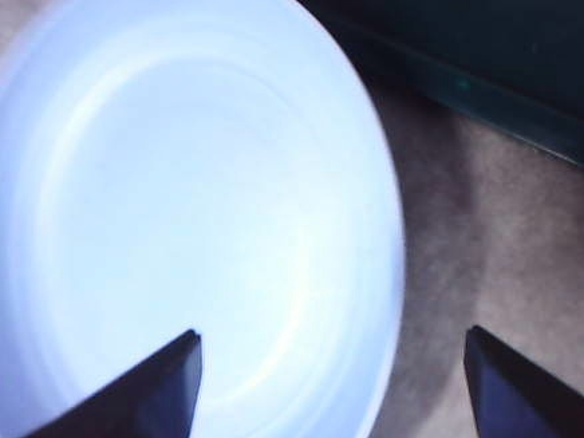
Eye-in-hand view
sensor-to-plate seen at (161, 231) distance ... 9.1 in
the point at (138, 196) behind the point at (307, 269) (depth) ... 1.6 in
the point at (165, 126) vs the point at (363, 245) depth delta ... 1.9 in
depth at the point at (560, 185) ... 6.1 in
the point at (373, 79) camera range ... 7.3 in
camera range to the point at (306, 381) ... 7.6 in
